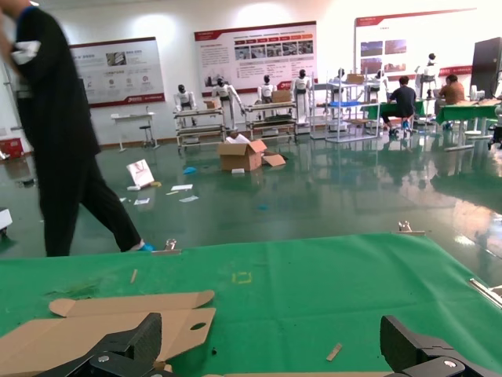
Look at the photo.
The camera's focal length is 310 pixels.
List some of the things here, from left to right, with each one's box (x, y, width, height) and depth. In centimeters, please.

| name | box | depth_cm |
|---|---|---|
| open brown cardboard box | [0, 291, 216, 86] | 44.3 |
| red box | [0, 138, 24, 21] | 582.5 |
| red and white poster | [71, 37, 95, 71] | 569.5 |
| black stool | [140, 125, 15, 23] | 607.2 |
| white humanoid robot | [174, 84, 23, 44] | 583.2 |
| metal cart | [174, 108, 52, 45] | 600.1 |
| red and white poster | [195, 21, 122, 73] | 571.5 |
| white humanoid robot | [212, 79, 33, 51] | 578.6 |
| open brown cardboard box | [217, 140, 50, 31] | 421.5 |
| metal cart | [246, 102, 50, 38] | 578.8 |
| white humanoid robot | [257, 75, 20, 44] | 582.4 |
| white humanoid robot | [291, 69, 20, 56] | 577.3 |
| red and white poster | [355, 9, 123, 70] | 553.7 |
| white humanoid robot | [369, 70, 19, 33] | 563.0 |
| white humanoid robot | [415, 53, 25, 45] | 559.9 |

